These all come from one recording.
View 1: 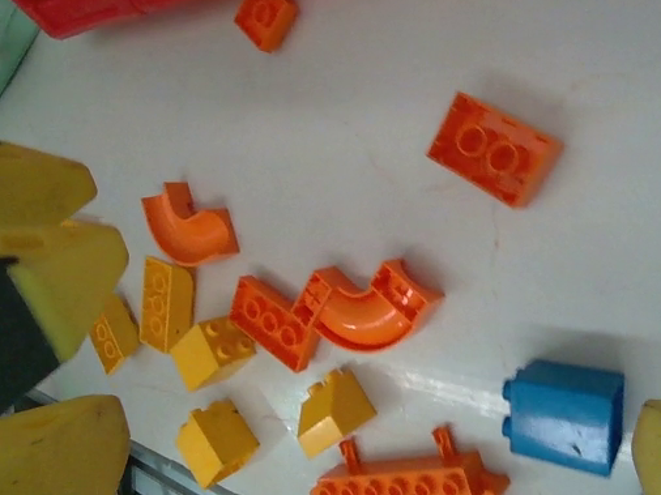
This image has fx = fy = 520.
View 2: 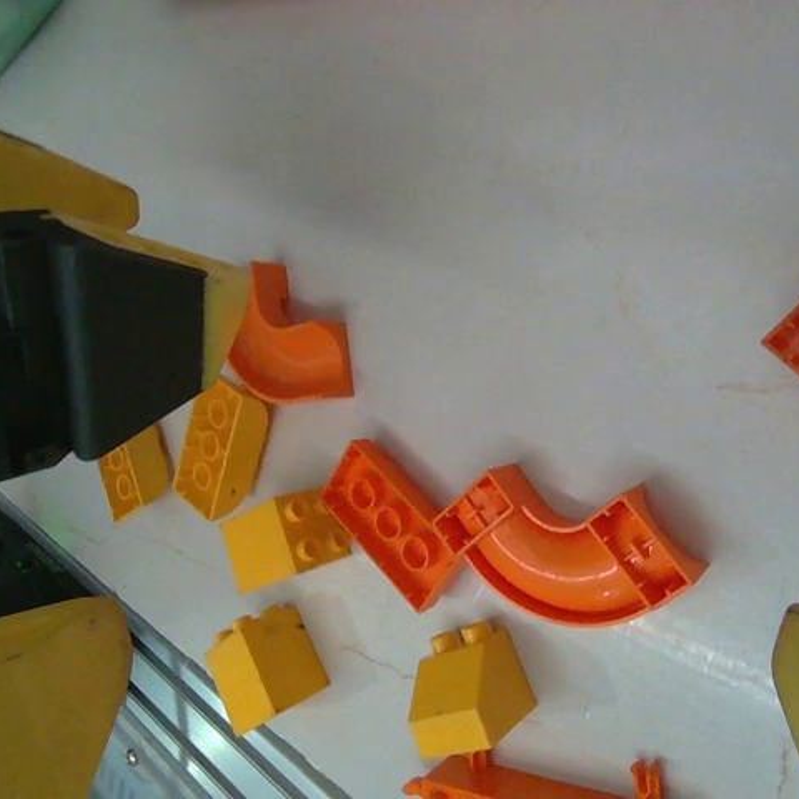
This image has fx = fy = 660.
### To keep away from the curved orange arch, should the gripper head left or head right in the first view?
right

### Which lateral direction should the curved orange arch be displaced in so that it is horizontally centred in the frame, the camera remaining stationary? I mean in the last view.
left

